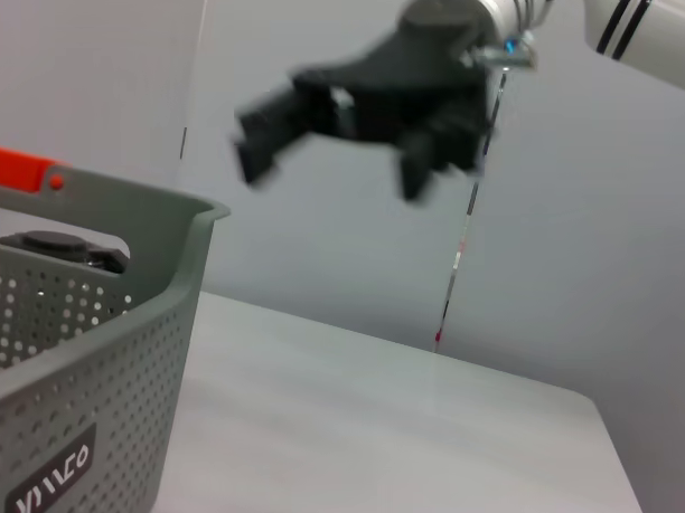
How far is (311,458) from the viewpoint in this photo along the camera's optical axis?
53.0 cm

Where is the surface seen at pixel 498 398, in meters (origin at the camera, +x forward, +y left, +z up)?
(0.748, -0.170, -0.155)

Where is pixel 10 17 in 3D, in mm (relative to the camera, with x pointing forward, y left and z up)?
(900, 436, 315)

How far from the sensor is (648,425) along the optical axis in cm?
86.0

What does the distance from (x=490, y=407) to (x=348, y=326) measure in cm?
27.5

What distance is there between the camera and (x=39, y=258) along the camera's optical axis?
1.466 feet

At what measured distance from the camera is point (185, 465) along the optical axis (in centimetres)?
48.0

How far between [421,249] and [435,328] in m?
0.110

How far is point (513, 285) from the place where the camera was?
882 mm

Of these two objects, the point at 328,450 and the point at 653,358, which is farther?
the point at 653,358

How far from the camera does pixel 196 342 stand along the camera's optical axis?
0.716m

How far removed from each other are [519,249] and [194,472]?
541 millimetres

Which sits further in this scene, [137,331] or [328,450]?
[328,450]

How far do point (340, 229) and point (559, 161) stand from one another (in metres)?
0.289

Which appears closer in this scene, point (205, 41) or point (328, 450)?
point (328, 450)

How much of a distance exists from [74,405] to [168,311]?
6.7 cm

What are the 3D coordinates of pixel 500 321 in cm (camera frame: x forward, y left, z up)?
(89.3, -20.6, -8.5)

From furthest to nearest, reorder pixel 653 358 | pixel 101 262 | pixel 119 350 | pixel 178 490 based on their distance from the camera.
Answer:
pixel 653 358 > pixel 101 262 > pixel 178 490 > pixel 119 350

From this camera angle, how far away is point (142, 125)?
912 mm

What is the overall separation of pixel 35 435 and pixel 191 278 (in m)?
0.125

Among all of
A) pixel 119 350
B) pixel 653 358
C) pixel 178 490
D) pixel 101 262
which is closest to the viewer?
pixel 119 350

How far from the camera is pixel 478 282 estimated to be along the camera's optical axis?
892mm

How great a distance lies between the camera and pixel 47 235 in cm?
53.9
